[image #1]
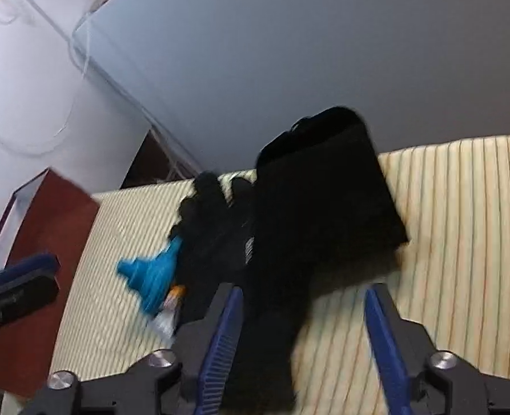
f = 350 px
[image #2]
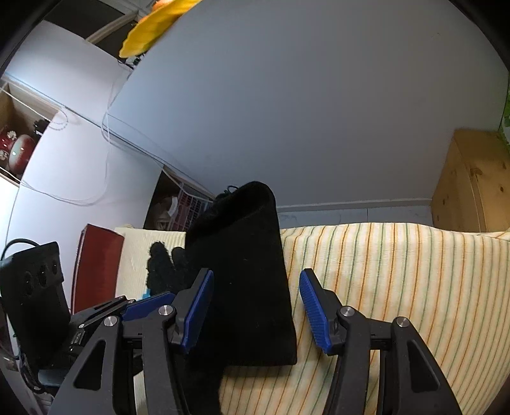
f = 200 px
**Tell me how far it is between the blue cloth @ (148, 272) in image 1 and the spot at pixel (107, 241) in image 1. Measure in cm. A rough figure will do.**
17

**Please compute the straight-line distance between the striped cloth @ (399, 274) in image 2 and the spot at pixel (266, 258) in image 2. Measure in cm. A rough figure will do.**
9

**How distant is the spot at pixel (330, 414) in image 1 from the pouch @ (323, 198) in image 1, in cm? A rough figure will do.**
14

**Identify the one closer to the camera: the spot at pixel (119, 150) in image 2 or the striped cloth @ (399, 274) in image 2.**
striped cloth @ (399, 274) in image 2

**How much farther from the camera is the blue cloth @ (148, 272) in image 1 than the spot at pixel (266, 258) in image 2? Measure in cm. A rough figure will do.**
15

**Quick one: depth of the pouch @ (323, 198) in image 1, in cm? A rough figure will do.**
24

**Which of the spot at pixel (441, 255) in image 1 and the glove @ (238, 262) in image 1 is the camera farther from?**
glove @ (238, 262) in image 1

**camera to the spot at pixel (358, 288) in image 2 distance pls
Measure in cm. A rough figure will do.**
11

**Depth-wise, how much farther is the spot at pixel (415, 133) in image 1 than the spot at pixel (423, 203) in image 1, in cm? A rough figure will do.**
42

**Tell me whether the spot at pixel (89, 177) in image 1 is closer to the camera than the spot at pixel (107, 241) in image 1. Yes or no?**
No

